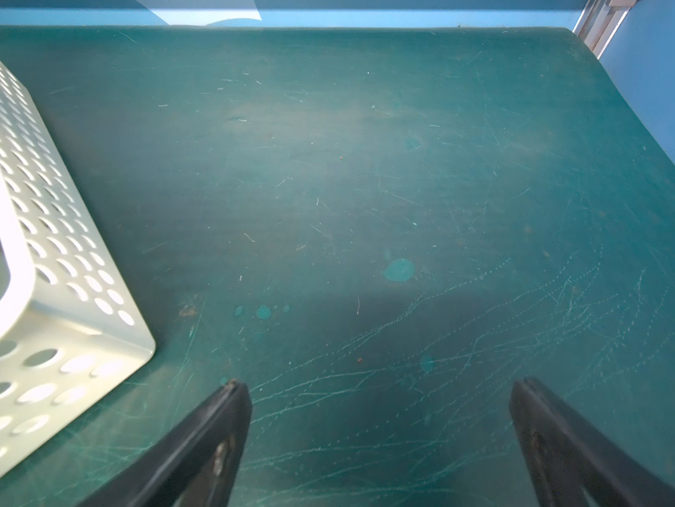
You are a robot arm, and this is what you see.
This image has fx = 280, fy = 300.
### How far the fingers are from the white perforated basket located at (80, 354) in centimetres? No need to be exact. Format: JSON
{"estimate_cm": 13}

